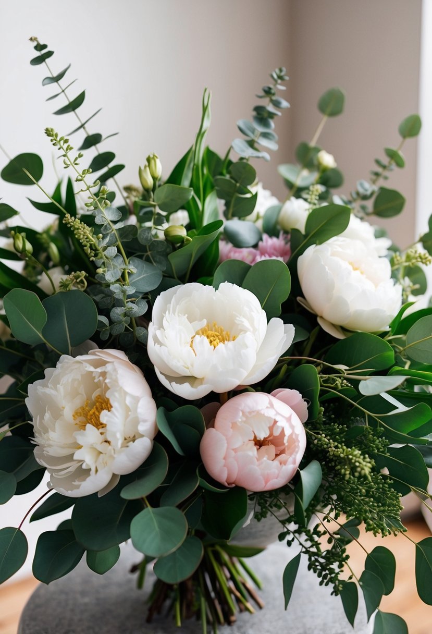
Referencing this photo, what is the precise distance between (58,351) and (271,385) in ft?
0.56

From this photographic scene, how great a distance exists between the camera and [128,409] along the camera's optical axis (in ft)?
1.20

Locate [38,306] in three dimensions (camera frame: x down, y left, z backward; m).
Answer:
(-0.01, 0.13, -0.40)

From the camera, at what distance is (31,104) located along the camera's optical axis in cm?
82

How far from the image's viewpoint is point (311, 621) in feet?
1.91

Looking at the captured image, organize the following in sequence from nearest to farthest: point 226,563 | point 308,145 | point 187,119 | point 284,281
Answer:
point 284,281
point 226,563
point 308,145
point 187,119

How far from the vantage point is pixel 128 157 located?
936 mm

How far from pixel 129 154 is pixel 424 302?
0.55 meters

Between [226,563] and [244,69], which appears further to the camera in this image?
[244,69]

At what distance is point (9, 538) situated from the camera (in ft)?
1.31

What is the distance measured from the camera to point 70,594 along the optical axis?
2.11ft

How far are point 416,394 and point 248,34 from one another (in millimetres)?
915

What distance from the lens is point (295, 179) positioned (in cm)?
75

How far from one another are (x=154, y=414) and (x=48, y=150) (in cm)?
62

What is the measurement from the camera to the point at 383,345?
416mm

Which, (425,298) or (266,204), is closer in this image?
(266,204)

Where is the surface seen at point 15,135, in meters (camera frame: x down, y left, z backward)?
(-0.28, 0.31, -0.82)

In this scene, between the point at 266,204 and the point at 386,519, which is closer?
the point at 386,519

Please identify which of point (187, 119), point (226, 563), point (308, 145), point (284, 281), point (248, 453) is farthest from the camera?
point (187, 119)

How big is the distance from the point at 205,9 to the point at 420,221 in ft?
1.83

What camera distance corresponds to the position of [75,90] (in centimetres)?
88

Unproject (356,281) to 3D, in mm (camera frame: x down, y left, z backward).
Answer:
(-29, -116, -446)

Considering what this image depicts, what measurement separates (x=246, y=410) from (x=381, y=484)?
0.11m
